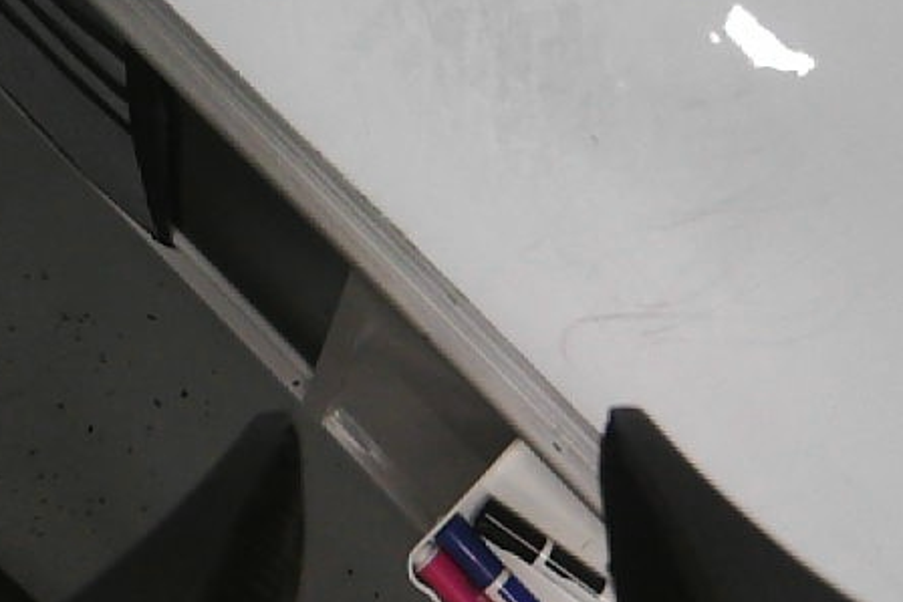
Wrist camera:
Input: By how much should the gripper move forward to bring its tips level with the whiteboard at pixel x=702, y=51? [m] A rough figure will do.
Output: around 0.17m
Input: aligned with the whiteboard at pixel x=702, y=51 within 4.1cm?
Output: nope
